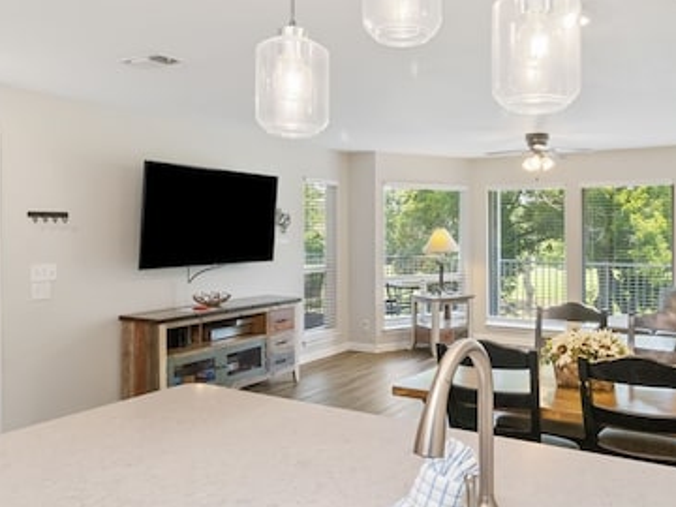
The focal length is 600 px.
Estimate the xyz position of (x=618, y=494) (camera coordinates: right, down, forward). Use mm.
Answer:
(572, 493, 1160)

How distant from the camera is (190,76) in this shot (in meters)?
4.02

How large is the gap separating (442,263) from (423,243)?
36 cm

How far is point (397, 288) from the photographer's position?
7446mm

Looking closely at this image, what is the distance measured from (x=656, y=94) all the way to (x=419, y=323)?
4.12 meters

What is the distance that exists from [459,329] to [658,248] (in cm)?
252

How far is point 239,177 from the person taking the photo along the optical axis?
575 cm

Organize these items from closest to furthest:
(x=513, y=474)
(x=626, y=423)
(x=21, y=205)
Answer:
(x=513, y=474)
(x=626, y=423)
(x=21, y=205)

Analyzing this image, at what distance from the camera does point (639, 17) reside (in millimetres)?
2587

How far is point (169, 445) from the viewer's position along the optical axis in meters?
1.59

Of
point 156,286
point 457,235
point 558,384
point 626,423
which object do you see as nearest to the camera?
point 626,423

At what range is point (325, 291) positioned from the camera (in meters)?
7.26

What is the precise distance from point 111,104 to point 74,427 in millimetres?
3670

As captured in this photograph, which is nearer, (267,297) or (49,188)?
(49,188)

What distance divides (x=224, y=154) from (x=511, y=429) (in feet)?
13.8

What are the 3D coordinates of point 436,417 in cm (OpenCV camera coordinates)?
(14, 23, 85)

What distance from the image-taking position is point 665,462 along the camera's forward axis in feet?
6.83

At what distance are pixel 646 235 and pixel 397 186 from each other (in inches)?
118

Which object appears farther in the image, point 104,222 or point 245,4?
point 104,222

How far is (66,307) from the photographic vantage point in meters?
4.76

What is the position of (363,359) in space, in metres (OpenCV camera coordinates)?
(0.31, 1.20, 6.86)

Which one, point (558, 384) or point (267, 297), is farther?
point (267, 297)

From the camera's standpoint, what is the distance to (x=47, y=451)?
160 centimetres
